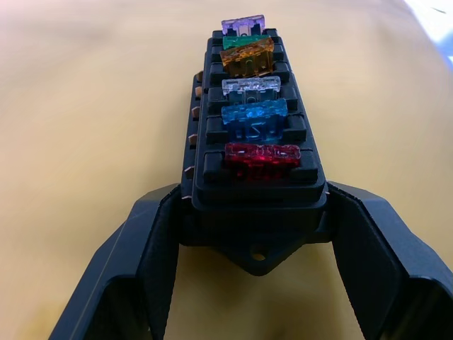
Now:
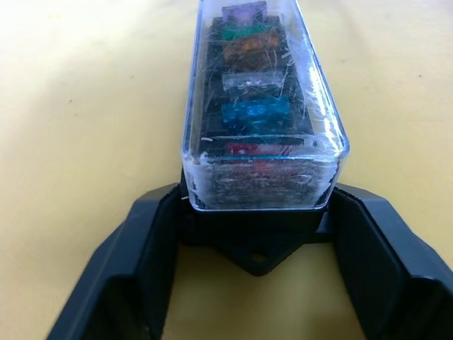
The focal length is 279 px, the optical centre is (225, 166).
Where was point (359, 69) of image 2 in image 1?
hidden
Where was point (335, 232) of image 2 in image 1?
on the gripper
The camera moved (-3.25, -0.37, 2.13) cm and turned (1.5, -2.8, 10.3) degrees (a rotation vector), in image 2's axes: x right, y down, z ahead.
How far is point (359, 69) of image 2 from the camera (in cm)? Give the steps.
In image 1: hidden, so can't triangulate
Depth by eye ≈ 15.3 cm
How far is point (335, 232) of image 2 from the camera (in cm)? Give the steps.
In image 1: it moves with the camera, so can't triangulate
Depth by eye ≈ 8.2 cm
